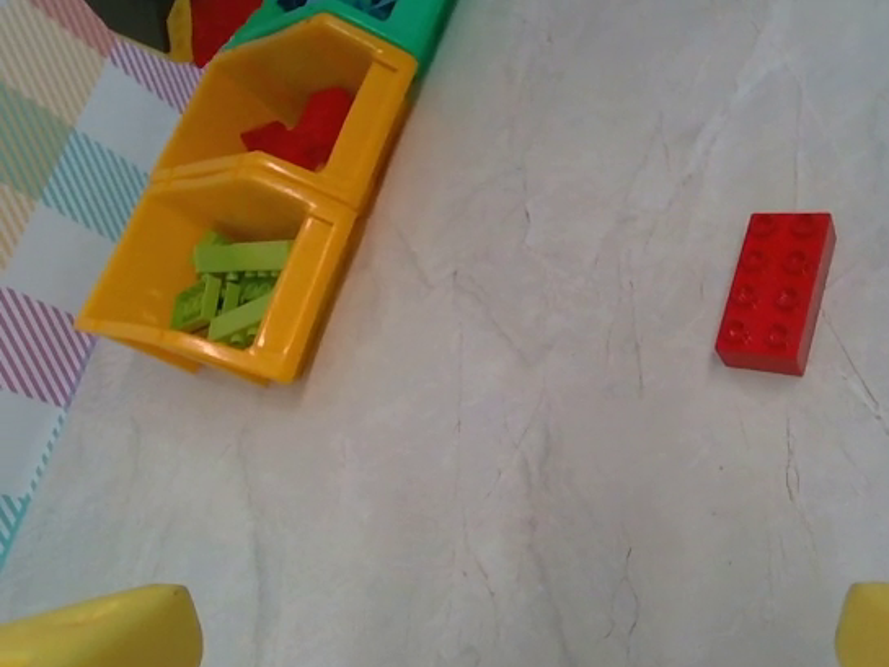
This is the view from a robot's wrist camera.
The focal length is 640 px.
Give me the longest visible dimension of the loose red brick. Measure in cm. Digits only. Answer: 6.6
The loose red brick: how wide in cm? Digits only. Answer: 3.4
Let me know the depth of the loose red brick. Measure in cm. Digits only. Answer: 25.0
